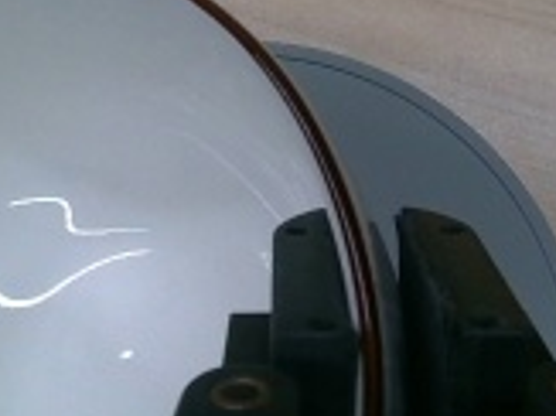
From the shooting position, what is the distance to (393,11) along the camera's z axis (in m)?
0.184

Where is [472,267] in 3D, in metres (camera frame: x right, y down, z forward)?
(0.023, 0.007, 0.087)

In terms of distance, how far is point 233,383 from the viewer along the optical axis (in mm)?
71

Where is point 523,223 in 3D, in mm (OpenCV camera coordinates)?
(56, 4, 166)

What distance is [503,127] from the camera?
6.93 inches

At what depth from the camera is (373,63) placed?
18.2 cm

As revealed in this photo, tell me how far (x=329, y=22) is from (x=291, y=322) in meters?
0.124

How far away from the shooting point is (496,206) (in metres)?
0.168

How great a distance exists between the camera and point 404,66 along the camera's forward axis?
182mm

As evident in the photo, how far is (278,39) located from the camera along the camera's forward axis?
7.37 inches

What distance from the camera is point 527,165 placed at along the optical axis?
17.4 cm

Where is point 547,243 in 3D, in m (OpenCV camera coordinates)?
(0.060, 0.008, 0.164)

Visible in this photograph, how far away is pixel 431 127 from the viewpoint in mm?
173
